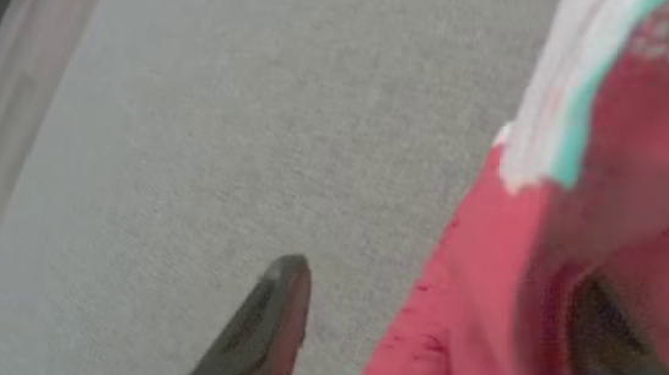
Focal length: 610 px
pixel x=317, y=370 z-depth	20 centimeters
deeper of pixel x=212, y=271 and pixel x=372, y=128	pixel x=212, y=271
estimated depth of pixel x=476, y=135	18 centimeters
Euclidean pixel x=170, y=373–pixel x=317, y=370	9 centimeters
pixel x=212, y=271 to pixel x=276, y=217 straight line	4 centimeters
